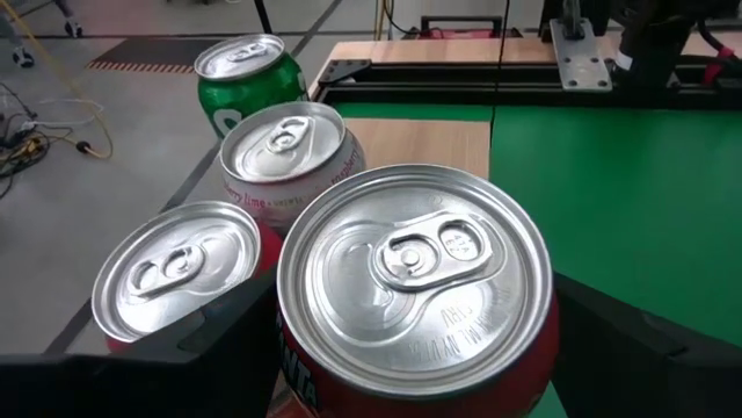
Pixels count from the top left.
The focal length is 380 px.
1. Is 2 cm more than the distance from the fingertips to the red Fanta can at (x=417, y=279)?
No
